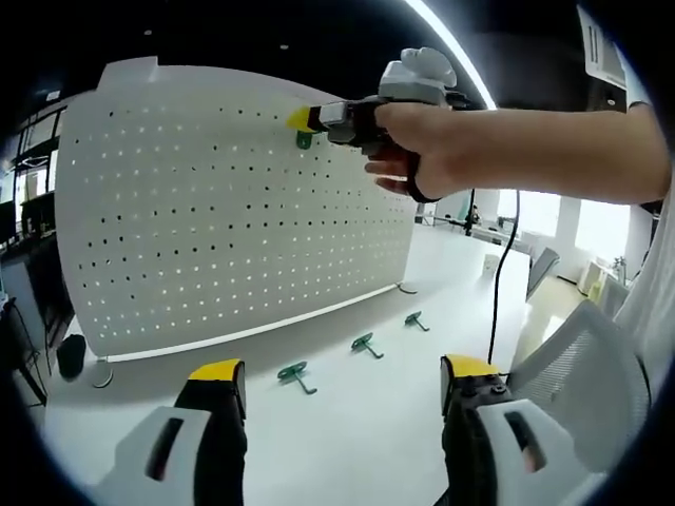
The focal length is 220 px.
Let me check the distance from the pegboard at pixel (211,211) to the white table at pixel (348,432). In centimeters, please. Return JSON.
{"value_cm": 30.8}
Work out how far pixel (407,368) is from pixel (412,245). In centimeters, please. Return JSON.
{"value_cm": 90.9}
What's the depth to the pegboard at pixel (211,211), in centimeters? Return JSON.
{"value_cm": 24.5}
